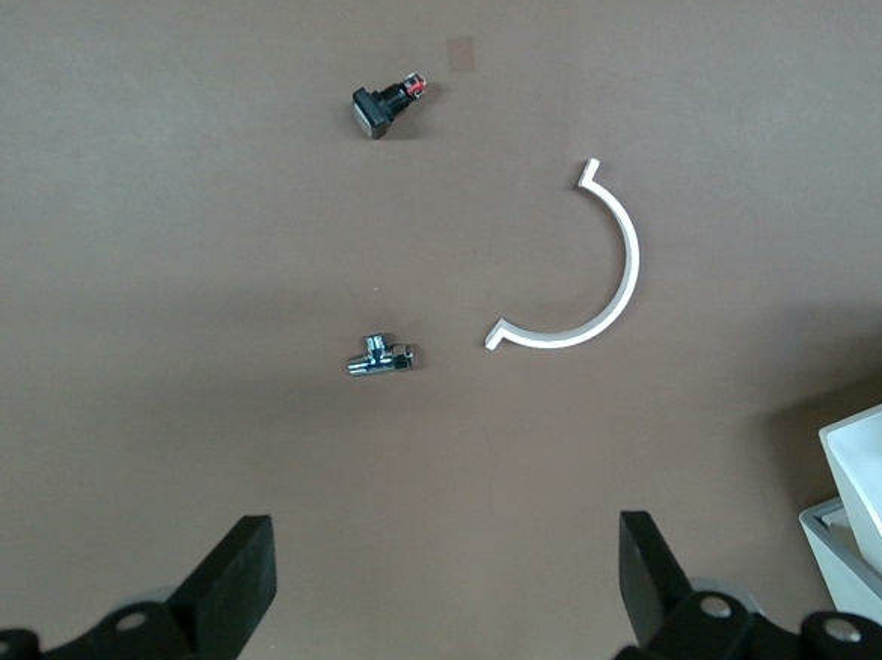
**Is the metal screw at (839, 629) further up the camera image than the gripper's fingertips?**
No.

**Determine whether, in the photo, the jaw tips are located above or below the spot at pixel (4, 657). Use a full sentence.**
In the photo, the jaw tips are above the spot at pixel (4, 657).

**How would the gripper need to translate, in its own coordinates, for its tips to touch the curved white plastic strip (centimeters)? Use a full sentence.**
To land the fingertips on the curved white plastic strip, translate the gripper 2.5 cm right, 0.6 cm up and 38.2 cm forward.

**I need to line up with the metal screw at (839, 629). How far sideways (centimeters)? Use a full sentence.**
In the left-right direction, the metal screw at (839, 629) is displaced from the claw by 6.8 cm right.

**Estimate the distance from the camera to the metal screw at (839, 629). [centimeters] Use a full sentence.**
The metal screw at (839, 629) has a depth from the camera of 9.5 cm.

